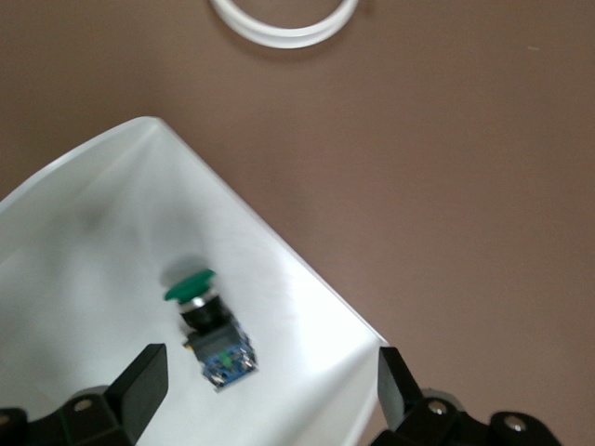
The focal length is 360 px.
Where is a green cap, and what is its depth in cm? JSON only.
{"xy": [192, 287], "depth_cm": 28.0}
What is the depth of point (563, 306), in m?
0.401
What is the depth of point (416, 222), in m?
0.377
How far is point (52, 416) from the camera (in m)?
0.103
